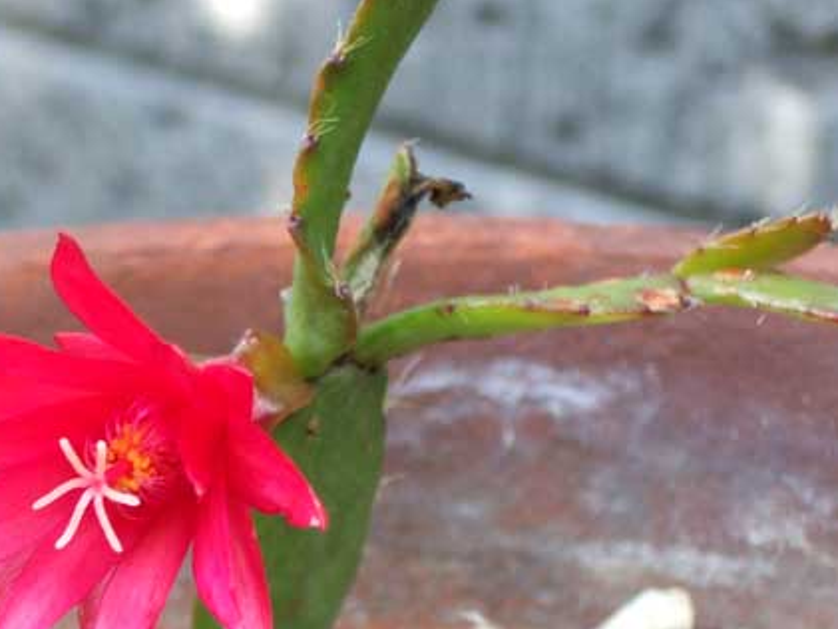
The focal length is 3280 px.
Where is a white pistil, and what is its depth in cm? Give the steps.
Pixel: (88, 494)
Edges: (66, 436), (112, 550)
Size in pixels = √((112 - 66)² + (550 - 436)²) = 123 px
True size ≈ 1.2 cm
Distance = focal length × true size / size in pixels = 3280 × 1.2 / 123 = 32.0 cm
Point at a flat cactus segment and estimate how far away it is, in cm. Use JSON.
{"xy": [349, 130], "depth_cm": 31.9}
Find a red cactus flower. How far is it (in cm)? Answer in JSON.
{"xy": [94, 494], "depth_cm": 31.2}
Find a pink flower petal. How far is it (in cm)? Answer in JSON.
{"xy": [136, 620], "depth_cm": 31.1}
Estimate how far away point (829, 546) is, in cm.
36.6
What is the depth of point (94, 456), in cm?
31.6
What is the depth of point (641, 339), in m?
0.38
